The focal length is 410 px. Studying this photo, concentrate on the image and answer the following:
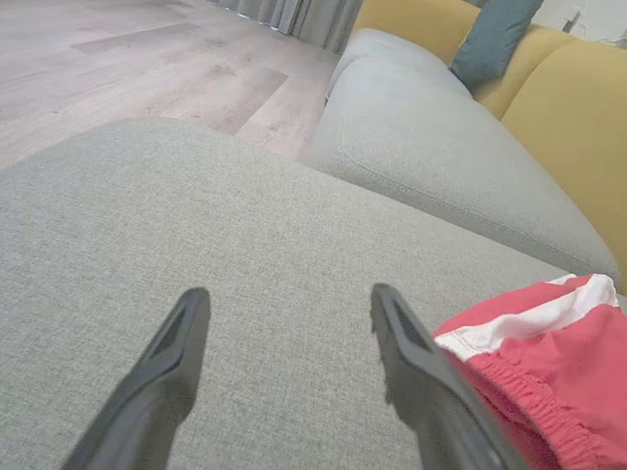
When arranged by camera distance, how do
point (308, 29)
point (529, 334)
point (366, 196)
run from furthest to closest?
point (308, 29) > point (366, 196) > point (529, 334)

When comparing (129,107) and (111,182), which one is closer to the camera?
(111,182)

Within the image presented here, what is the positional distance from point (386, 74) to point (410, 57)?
69.6 cm

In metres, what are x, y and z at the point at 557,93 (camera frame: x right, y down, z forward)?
(0.720, -0.419, 1.276)

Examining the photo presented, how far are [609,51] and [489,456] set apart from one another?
1498 mm

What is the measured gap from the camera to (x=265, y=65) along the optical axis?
236.1 cm

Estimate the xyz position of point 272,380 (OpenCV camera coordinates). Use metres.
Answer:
(-0.021, 0.077, 0.212)

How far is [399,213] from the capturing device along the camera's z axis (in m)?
0.457

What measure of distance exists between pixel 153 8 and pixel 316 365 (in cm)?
286.5

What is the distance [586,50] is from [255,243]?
1435 mm

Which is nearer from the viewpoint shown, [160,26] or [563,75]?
[563,75]

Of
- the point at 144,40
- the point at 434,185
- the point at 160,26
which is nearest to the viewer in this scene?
the point at 434,185

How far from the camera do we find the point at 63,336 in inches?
7.54

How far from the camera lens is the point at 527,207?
71.7 centimetres

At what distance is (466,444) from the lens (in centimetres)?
6.4

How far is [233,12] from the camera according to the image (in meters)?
3.388

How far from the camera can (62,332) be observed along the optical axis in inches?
7.59

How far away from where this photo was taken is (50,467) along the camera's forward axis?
0.148 meters

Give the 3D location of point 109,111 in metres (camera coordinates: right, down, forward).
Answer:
(-0.612, -0.370, 1.221)

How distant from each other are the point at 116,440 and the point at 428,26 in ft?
9.614

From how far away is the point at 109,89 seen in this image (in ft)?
4.446

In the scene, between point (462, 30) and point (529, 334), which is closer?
point (529, 334)

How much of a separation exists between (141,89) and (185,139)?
118.8 cm
